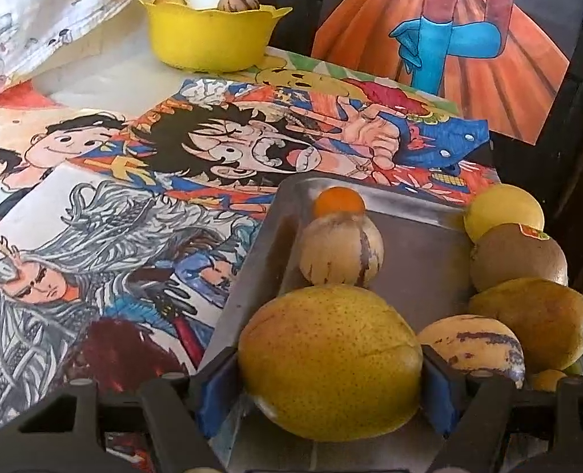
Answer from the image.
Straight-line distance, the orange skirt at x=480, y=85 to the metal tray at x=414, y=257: 78 centimeters.
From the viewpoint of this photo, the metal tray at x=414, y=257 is 27 centimeters away.
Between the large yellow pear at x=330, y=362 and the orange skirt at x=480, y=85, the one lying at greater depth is the orange skirt.
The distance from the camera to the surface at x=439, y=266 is 27 centimeters.
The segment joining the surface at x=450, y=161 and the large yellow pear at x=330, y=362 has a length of 36 centimeters.
